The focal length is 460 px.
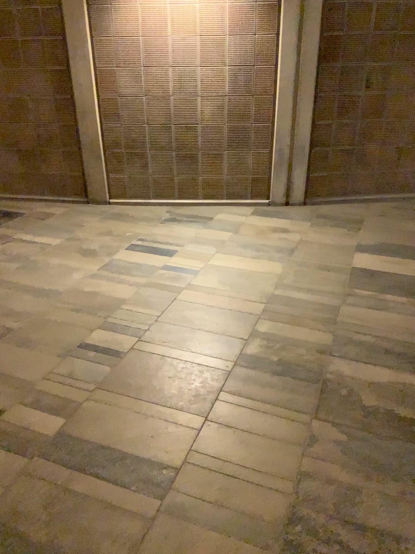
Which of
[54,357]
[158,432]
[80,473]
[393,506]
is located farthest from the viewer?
[54,357]

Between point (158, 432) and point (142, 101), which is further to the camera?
point (142, 101)

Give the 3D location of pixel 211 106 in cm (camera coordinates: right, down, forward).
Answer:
(5, -157, 438)

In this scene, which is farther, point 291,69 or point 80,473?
point 291,69

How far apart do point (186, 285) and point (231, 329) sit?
0.62 m

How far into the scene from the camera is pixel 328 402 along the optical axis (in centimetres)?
220

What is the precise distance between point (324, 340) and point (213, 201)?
2.47 meters

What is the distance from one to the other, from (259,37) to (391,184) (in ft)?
6.57

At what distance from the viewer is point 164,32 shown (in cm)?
412

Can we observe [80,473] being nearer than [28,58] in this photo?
Yes

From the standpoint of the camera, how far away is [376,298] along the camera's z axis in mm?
3068

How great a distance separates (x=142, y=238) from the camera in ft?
13.3

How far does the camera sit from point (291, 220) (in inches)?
173

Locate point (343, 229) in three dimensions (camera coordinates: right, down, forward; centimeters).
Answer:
(125, -38, 420)

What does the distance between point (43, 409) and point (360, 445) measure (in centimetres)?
146

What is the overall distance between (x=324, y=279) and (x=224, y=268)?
0.74 m

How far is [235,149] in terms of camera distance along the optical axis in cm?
457

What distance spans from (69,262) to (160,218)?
1.13 meters

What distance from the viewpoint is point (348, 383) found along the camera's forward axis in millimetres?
2326

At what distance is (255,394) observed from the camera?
7.44ft

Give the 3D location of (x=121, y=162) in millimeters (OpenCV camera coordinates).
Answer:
(-873, -1107, 4688)

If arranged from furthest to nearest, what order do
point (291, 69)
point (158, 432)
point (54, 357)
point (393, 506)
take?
point (291, 69), point (54, 357), point (158, 432), point (393, 506)

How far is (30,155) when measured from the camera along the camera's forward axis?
4.74m
